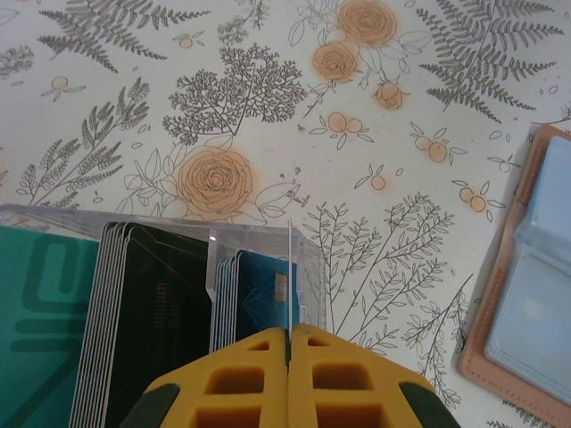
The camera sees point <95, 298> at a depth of 106 millimetres.
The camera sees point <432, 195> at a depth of 196 millimetres.
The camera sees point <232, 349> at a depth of 78 millimetres.
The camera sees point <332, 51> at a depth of 218 millimetres.
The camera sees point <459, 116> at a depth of 213 millimetres.
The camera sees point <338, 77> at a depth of 212 millimetres.
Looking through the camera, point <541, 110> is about 221 millimetres away.
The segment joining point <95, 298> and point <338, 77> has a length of 177 millimetres.
